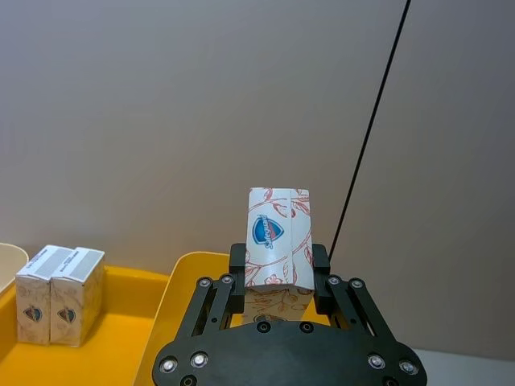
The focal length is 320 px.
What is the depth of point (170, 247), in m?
0.42
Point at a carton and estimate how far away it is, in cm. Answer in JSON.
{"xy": [279, 285], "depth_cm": 14.6}
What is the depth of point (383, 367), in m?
0.11
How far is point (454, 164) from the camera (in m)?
0.38
